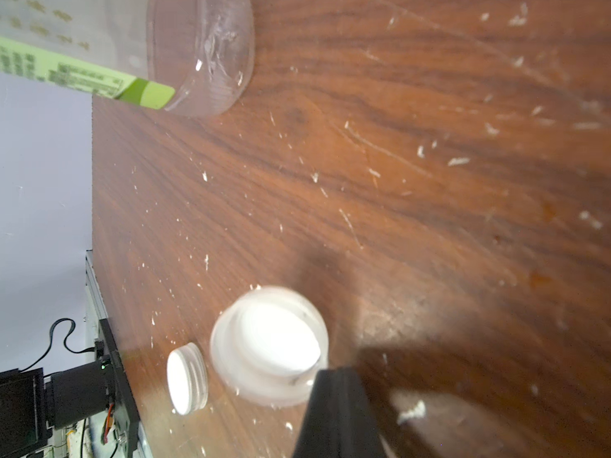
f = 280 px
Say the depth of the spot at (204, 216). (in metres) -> ~0.176 m
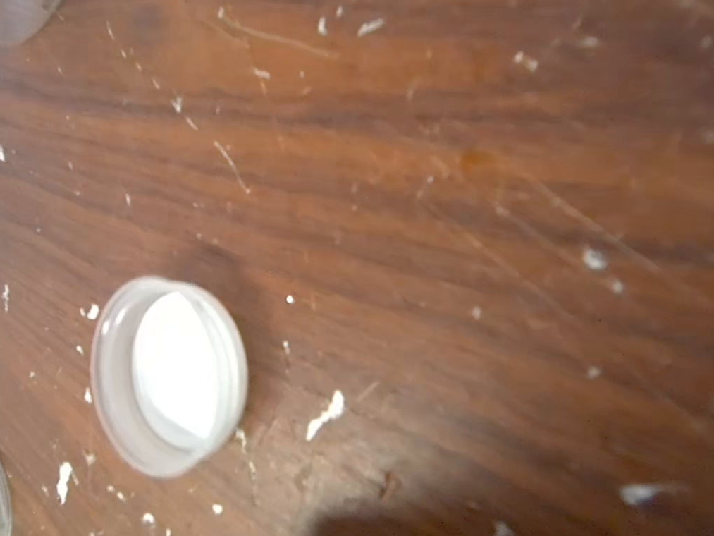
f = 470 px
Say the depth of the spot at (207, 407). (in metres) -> ~0.102 m
